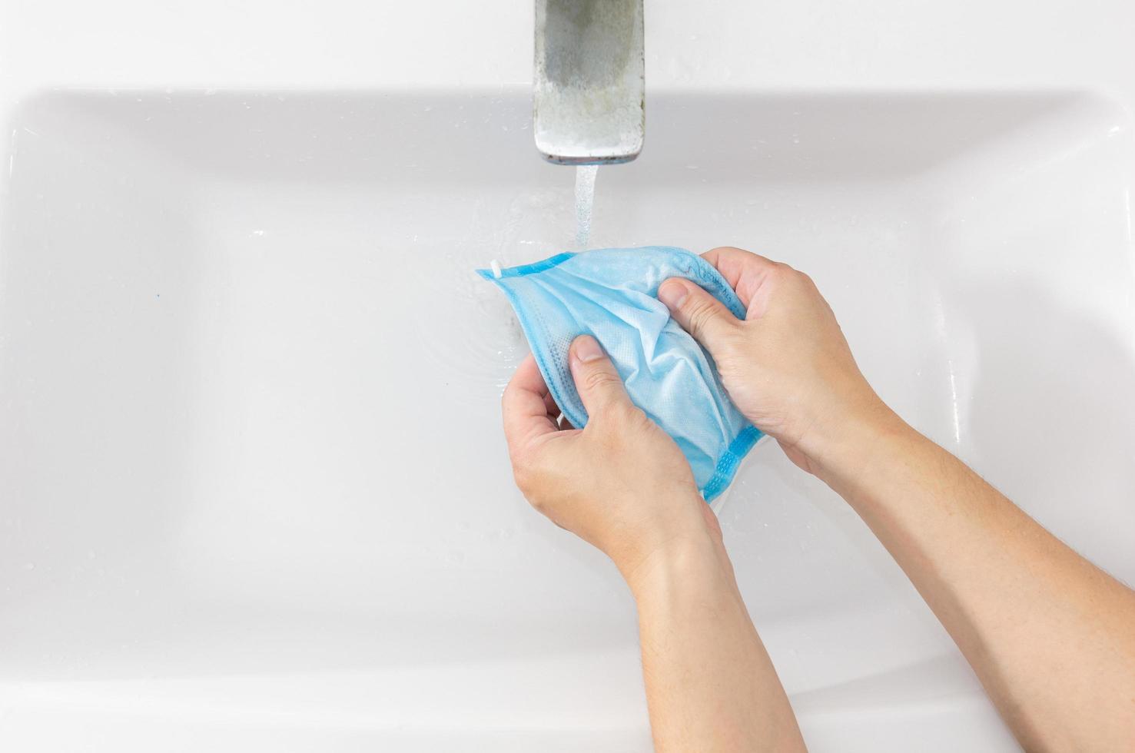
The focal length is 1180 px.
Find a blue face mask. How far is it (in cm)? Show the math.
Pixel: (635, 346)
Edges: (545, 260), (747, 450)
Size in pixels = sqrt((747 - 545)^2 + (450 - 260)^2) = 277 px
Actual size ≈ 15.5 cm
Distance from the camera = focal length * actual size / size in pixels = 1180 * 15.5 / 277 = 66.0 cm
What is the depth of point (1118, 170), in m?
0.693
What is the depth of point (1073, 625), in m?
0.585
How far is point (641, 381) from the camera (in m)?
0.649
